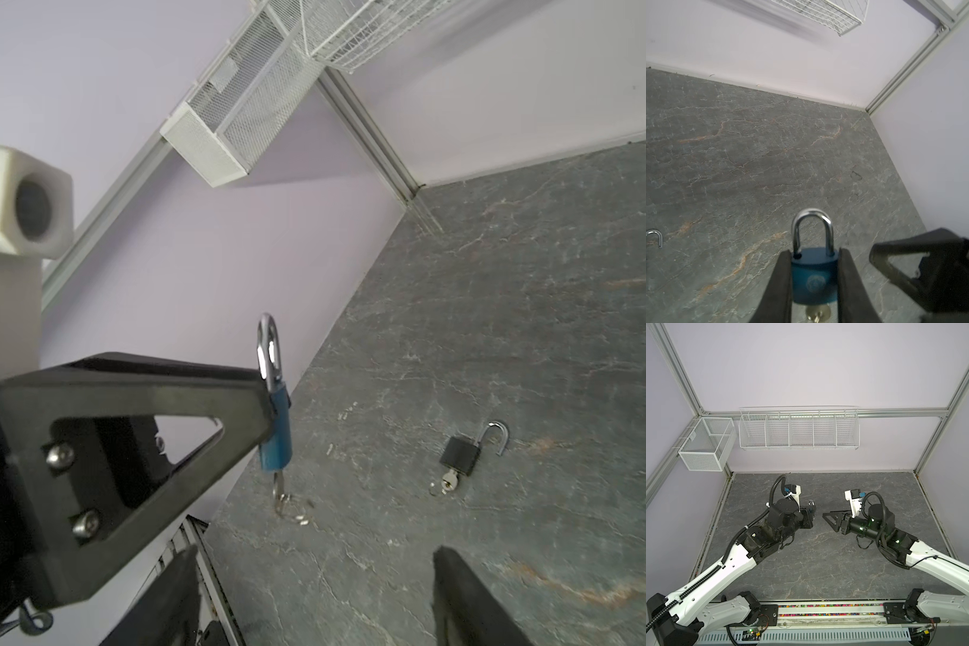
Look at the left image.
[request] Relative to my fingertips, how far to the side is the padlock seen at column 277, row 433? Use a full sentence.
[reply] Lining my fingers up with the padlock seen at column 277, row 433 takes a sideways move of 1.1 centimetres to the left.
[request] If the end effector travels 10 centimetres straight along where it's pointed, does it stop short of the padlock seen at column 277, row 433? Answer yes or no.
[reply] no
